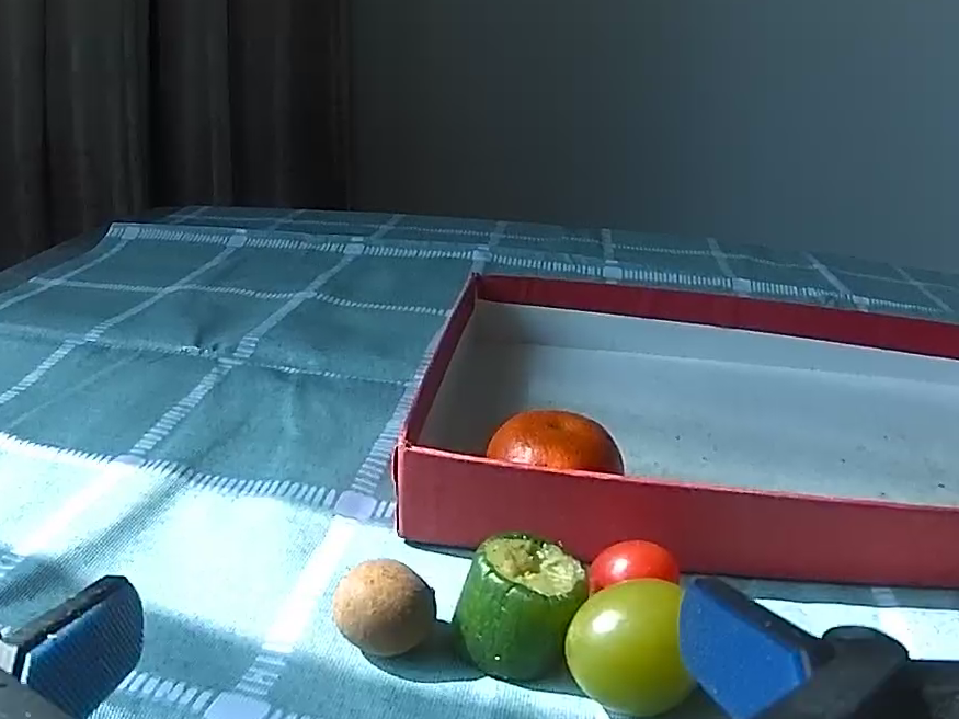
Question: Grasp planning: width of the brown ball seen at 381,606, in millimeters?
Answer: Around 26 mm.

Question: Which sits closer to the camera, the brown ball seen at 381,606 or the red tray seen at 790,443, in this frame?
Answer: The brown ball.

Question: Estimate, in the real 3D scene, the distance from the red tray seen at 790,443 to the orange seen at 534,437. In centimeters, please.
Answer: Around 14.1 cm.

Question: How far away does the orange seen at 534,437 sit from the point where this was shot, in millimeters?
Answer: Around 255 mm.

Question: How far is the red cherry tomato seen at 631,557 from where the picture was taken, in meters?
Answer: Around 0.215 m.

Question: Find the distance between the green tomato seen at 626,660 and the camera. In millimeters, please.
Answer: Around 179 mm.

